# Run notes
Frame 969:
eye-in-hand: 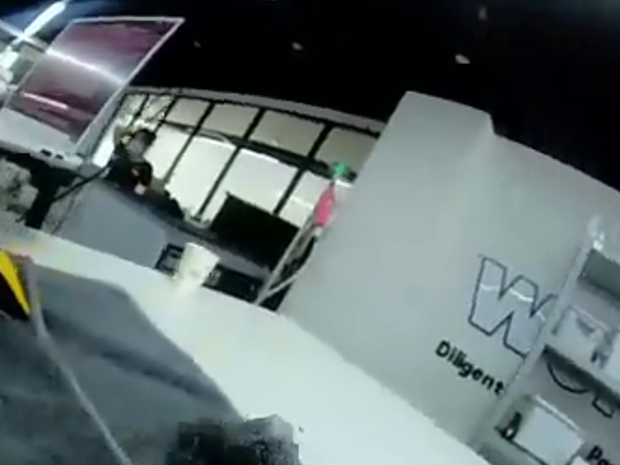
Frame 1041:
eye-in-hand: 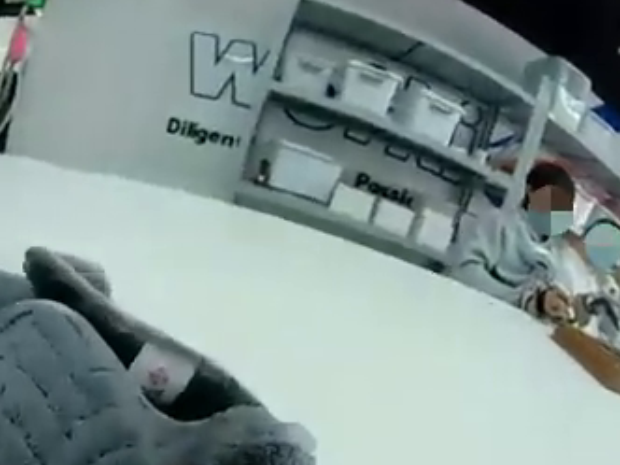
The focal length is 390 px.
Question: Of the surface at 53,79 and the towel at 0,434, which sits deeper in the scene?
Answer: the surface at 53,79

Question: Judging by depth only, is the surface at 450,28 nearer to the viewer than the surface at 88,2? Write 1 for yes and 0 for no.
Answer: 0

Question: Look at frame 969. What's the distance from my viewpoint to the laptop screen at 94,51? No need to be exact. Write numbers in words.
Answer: five hundred twenty-two millimetres

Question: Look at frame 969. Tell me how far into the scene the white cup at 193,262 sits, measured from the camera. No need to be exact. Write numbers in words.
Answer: seven hundred nineteen millimetres

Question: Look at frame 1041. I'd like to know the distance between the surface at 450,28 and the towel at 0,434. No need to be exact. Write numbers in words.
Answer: three thousand one hundred eight millimetres

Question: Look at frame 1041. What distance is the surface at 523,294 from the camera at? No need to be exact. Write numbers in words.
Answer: one thousand one hundred seventy-seven millimetres

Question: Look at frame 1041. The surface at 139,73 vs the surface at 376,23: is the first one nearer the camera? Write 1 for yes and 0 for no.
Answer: 0

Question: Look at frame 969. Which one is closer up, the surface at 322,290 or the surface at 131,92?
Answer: the surface at 322,290

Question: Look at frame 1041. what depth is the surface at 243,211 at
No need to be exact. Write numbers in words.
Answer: eight hundred eighty millimetres

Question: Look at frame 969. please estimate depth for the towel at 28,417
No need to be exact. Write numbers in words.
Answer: one hundred fifty-six millimetres

